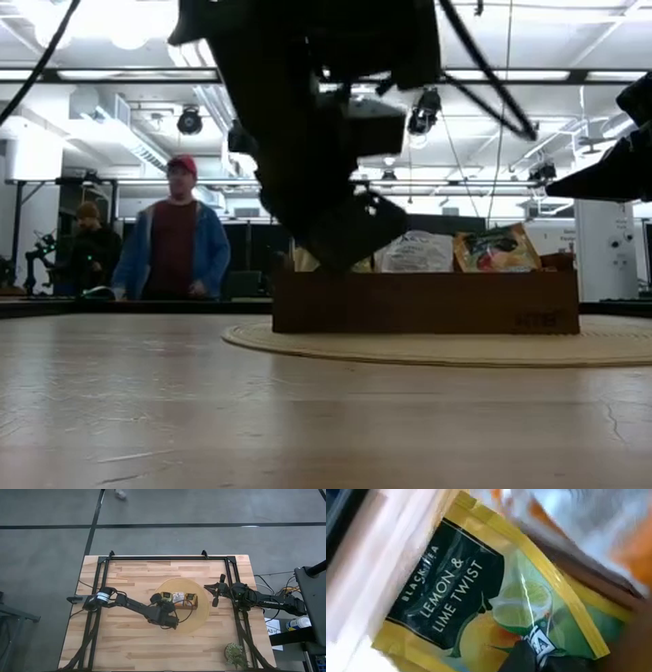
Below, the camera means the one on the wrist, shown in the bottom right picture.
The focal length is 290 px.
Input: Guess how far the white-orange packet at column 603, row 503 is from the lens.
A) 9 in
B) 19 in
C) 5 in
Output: C
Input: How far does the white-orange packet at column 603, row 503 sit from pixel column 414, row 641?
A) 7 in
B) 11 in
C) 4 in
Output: C
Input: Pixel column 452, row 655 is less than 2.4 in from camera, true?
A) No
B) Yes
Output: A
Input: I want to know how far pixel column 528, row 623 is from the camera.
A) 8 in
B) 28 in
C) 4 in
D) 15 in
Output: C
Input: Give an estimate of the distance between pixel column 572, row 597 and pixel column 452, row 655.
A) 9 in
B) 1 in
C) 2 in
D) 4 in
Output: C
